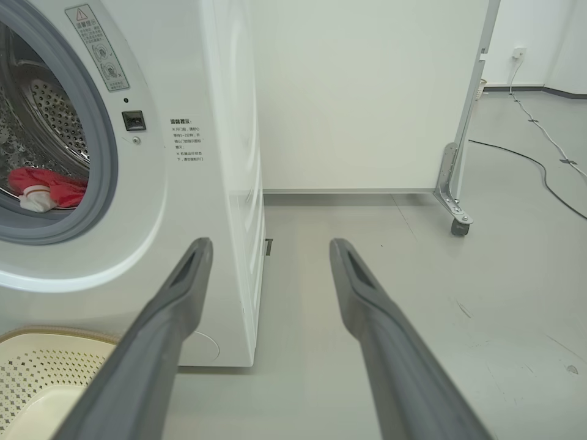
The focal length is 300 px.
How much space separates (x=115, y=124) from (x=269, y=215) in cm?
77.3

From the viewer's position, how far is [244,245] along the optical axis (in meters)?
0.46

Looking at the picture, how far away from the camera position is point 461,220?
937 mm

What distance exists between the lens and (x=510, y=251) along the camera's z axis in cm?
89.8

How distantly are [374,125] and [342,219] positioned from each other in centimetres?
30.8

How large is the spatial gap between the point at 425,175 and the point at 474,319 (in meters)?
0.51

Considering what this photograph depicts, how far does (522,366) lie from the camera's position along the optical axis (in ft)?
1.92

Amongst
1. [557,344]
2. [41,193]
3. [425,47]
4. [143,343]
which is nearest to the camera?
[143,343]

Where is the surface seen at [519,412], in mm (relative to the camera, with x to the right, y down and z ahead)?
(381, 324, 507)

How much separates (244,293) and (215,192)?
182mm

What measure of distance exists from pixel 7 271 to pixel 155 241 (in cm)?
27.4

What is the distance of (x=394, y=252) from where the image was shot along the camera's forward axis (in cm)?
89.1

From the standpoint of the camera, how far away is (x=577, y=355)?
604mm

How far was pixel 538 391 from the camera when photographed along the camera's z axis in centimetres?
54.0

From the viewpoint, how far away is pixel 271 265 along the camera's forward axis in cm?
83.6

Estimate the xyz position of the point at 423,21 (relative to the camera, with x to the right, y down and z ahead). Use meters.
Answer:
(0.324, -0.502, 0.819)

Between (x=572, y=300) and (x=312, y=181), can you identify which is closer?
(x=572, y=300)

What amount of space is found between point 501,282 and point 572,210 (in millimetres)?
545

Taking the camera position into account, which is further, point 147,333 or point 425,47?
point 425,47

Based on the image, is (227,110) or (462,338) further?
(462,338)

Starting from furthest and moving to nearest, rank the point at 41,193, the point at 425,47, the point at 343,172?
the point at 343,172 → the point at 425,47 → the point at 41,193

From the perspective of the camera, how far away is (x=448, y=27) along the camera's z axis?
83.2 cm

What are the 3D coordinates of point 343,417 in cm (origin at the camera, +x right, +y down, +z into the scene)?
(8.6, 33.5, 49.2)
